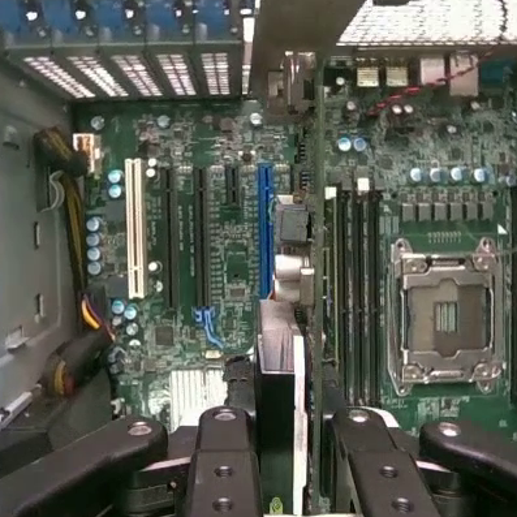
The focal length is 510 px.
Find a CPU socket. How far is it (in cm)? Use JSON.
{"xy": [448, 310], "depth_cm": 33.2}
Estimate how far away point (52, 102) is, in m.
0.293
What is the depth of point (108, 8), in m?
0.204
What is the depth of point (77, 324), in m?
0.322
